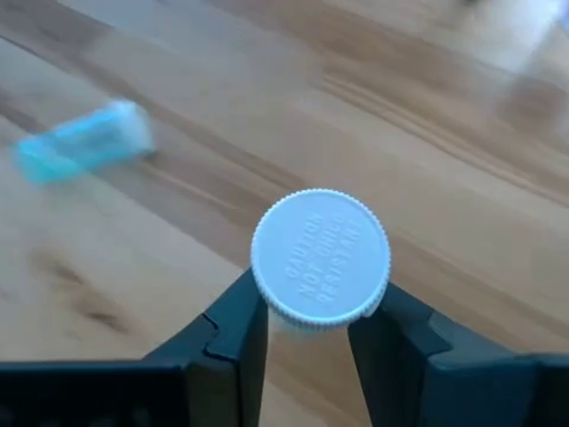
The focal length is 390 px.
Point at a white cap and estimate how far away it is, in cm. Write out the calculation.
Position in the image: (319, 256)
Edge pixels: (250, 257), (390, 257)
Apparent span = 390 - 250 = 140 px
Actual span ≈ 2.6 cm
Depth = focal length × actual span / apparent span = 390 × 2.6 / 140 = 7.2 cm
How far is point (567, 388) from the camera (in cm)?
3.6
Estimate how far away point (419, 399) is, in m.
0.062
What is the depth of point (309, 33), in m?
0.227
